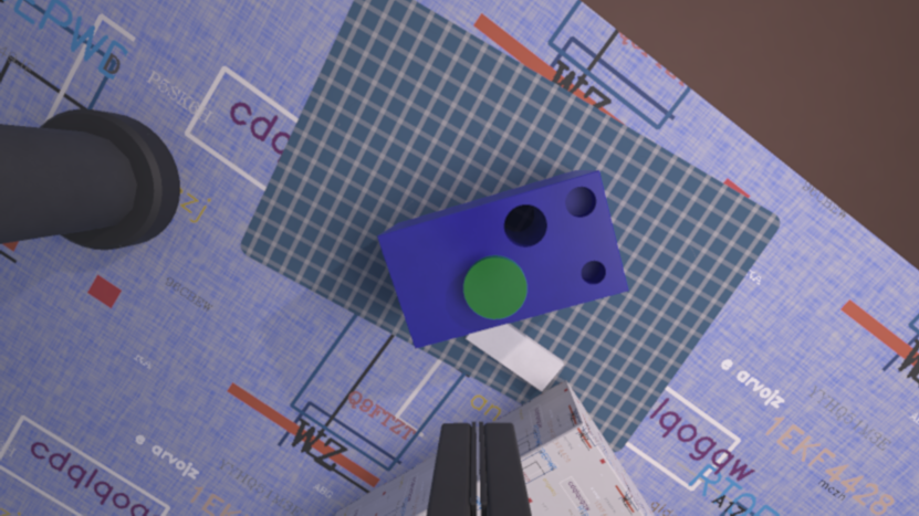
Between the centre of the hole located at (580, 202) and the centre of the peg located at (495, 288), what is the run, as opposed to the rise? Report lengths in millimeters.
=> 64 mm
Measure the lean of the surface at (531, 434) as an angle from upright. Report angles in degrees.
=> 0 degrees
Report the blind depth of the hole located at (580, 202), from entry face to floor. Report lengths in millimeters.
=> 10 mm
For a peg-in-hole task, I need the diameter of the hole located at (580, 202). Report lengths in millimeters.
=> 16 mm
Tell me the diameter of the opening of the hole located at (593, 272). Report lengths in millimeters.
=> 13 mm
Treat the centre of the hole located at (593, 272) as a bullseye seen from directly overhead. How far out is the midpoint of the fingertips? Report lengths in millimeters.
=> 66 mm
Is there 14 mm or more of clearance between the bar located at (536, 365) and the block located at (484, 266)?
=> No
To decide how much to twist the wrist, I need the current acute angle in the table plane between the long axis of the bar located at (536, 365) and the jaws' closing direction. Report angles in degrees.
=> 37 degrees
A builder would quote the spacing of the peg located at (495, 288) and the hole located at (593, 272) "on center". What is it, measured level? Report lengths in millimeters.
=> 54 mm
